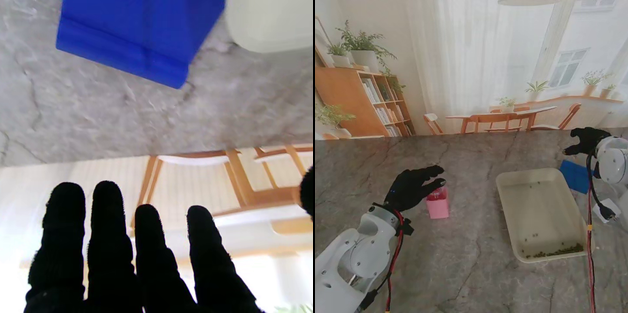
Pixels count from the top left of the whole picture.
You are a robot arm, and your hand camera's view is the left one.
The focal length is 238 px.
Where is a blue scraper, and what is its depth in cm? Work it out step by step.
Position in the image: (140, 34)
Edge pixels: (56, 44), (202, 44)
Apparent size = 202 - 56 = 146 px
True size: about 11.8 cm
Distance = focal length * true size / apparent size = 238 * 11.8 / 146 = 19.2 cm
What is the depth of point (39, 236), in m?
0.327
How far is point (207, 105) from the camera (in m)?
0.299
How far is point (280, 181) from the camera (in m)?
0.362
